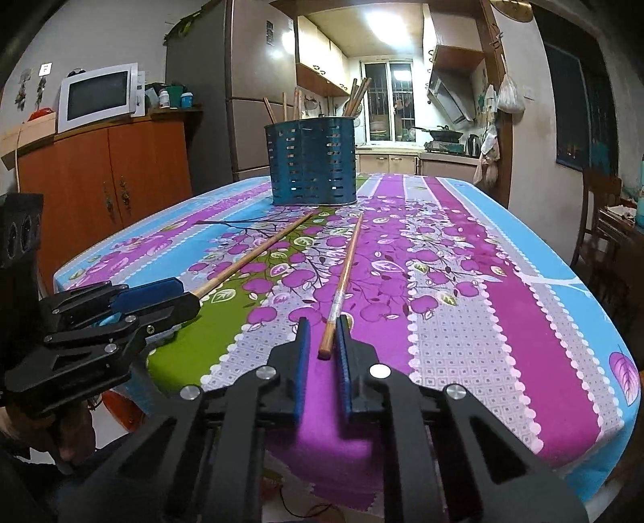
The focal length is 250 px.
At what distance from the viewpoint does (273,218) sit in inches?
13.19

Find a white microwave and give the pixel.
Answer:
(98, 96)

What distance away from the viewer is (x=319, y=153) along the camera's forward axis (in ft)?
1.110

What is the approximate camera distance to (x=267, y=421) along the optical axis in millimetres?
63

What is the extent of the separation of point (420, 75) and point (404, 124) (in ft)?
2.765

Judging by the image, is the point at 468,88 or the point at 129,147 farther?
the point at 468,88

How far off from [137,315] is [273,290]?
96 mm

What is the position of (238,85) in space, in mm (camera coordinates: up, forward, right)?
(799, 832, -375)

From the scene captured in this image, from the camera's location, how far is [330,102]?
3046 mm

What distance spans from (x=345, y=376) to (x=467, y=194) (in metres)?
0.521

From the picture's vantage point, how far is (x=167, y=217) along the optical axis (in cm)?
44.5

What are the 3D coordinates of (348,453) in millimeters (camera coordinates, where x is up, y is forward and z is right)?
(-69, 72, 9)

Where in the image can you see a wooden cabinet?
[108,177]

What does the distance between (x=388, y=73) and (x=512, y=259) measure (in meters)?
3.862

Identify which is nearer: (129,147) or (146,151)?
(129,147)

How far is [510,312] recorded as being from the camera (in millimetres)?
127

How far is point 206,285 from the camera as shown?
17.5 centimetres

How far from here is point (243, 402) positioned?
61mm

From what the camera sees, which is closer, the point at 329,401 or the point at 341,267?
the point at 329,401
